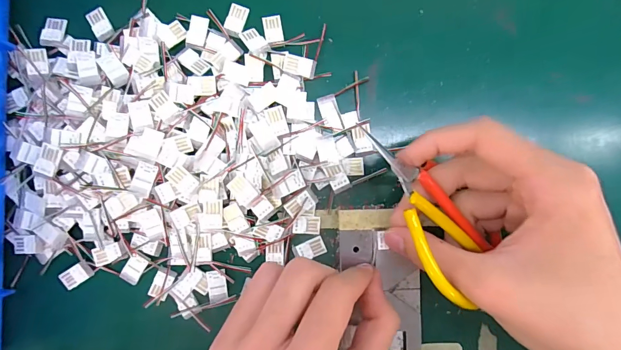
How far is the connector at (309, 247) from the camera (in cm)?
23.5
